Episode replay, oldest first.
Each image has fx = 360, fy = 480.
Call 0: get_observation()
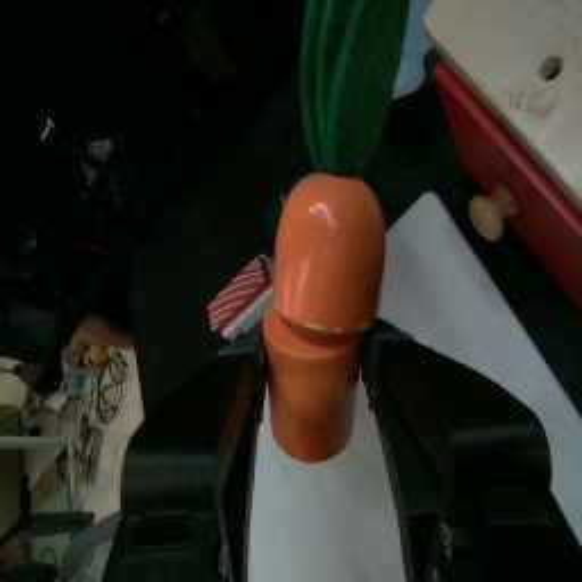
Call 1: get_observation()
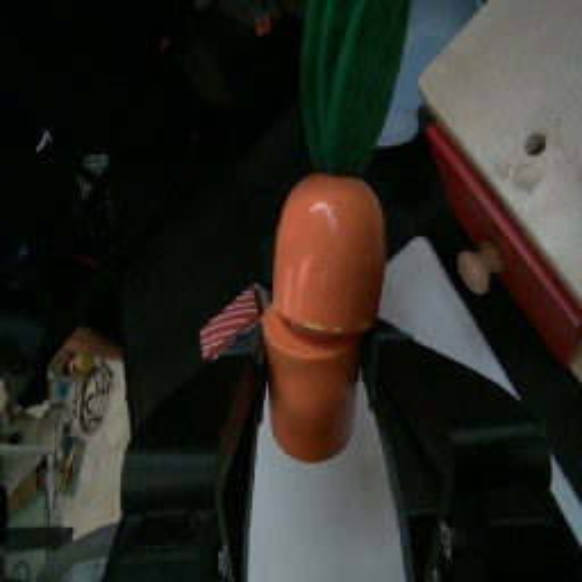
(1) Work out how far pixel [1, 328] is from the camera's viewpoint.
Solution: 0.560 meters
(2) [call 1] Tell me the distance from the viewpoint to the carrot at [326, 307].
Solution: 0.110 meters
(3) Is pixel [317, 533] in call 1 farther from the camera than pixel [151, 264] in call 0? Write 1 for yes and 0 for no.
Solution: 0
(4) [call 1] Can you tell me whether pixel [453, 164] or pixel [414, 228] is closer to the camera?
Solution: Pixel [453, 164]
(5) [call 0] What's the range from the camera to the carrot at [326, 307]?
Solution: 0.111 meters
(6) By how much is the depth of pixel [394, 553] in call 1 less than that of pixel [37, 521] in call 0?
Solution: 0.624 meters
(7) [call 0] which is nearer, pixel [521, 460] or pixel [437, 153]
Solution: Pixel [521, 460]
